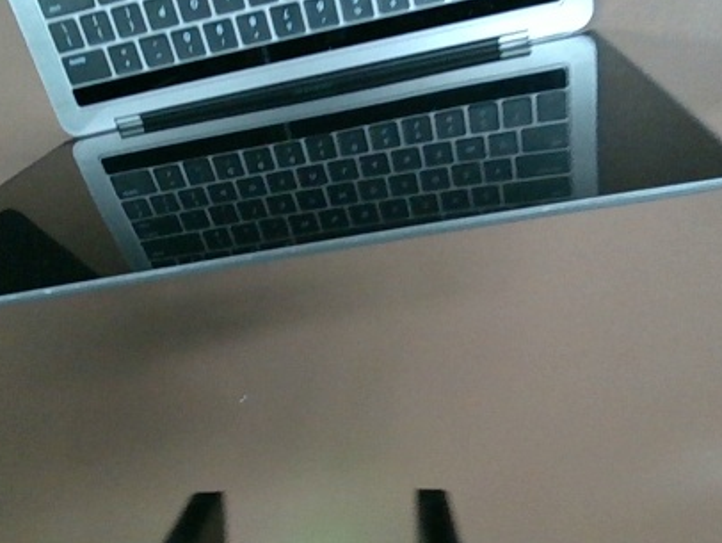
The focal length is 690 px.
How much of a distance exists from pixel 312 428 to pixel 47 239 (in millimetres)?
262

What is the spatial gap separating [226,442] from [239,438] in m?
0.01

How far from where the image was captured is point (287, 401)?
0.48 meters

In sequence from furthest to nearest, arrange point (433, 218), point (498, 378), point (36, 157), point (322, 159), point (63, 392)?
point (63, 392) > point (498, 378) > point (36, 157) > point (322, 159) > point (433, 218)

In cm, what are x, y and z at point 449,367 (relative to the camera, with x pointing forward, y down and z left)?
(45.9, 6.4, -5.9)

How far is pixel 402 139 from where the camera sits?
0.960 feet

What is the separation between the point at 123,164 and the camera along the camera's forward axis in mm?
350

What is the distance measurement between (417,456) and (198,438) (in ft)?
0.53

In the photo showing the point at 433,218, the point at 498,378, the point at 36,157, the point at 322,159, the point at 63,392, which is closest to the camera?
the point at 433,218

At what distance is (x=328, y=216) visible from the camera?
246mm

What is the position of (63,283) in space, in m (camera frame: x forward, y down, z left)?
(0.244, 0.004, 0.106)

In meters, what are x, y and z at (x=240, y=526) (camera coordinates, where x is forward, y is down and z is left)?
(0.543, 0.201, 0.095)

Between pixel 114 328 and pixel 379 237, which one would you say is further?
pixel 114 328

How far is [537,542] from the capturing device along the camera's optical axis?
1.718ft

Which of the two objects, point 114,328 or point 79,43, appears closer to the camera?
point 79,43

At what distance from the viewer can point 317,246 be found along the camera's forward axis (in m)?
0.23

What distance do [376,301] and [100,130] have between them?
0.20 m

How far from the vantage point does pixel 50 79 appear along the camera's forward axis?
388 millimetres

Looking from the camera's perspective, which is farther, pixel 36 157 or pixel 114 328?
pixel 114 328

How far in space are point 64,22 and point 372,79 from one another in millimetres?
171

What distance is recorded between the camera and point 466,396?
469mm

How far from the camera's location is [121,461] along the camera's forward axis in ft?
1.72

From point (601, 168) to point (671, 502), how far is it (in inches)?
14.65
